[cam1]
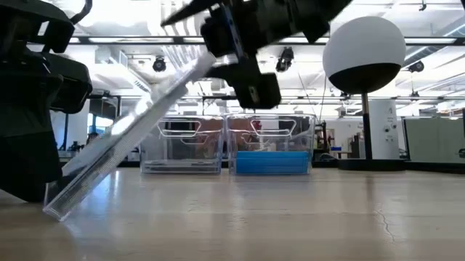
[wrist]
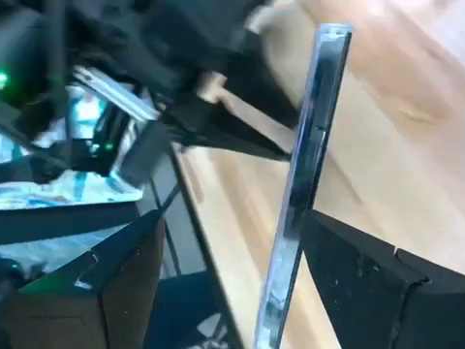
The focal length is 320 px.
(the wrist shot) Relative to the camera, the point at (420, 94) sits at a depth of one hundred eighty-nine millimetres.
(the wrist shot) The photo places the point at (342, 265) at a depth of eighty-six millimetres.
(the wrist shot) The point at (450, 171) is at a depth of one hundred seventy-eight millimetres.
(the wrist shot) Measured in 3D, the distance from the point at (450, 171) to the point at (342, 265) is one hundred thirty millimetres.
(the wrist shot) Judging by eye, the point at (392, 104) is two hundred two millimetres from the camera.
